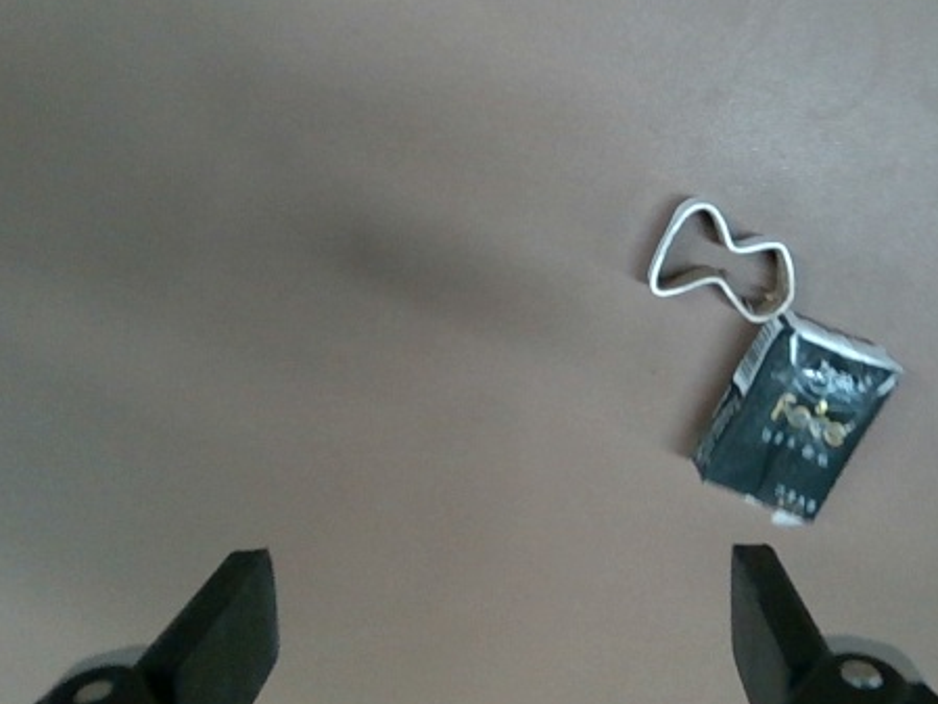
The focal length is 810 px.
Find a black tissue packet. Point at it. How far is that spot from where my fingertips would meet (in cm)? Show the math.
Where the fingertips would meet: pixel (503, 565), depth ≈ 16.4 cm
Black tissue packet: pixel (809, 387), depth ≈ 30.5 cm
Ahead = object depth − fingertip depth = 30.5 − 16.4 = 14.1 cm
Right of the fingertips ≈ 10.6 cm
Down from the fingertips ≈ -1.6 cm
Distance = √(ahead² + right² + down²) = √(14.1² + 10.6² + (-1.6)²) = 17.7 cm
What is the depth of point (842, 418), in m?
0.308
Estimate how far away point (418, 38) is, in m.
0.304
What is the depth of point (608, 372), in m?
0.332
